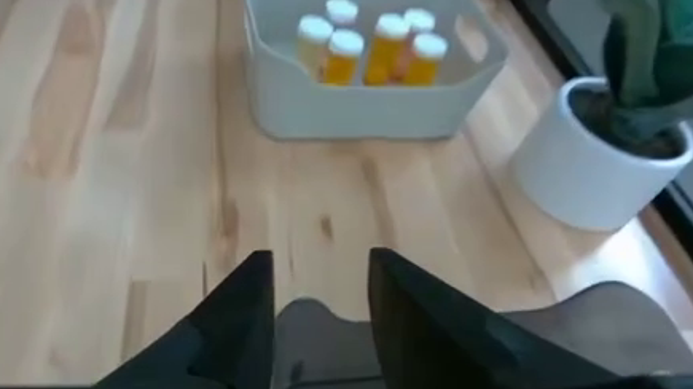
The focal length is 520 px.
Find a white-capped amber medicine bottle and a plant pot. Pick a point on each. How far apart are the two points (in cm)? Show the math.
White-capped amber medicine bottle: at (346, 40), depth ≈ 39.7 cm
Plant pot: at (588, 182), depth ≈ 35.9 cm
Gap in the image plane ≈ 19.7 cm
Depth gap = 39.7 − 35.9 = 3.8 cm
Total distance = √(gap in the image plane² + depth gap²) = √(19.7² + 3.8²) = 20.1 cm
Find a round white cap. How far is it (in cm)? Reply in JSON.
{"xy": [429, 45], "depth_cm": 40.7}
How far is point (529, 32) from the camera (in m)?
0.575
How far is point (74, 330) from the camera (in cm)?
28.3
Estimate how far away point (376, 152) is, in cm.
41.1
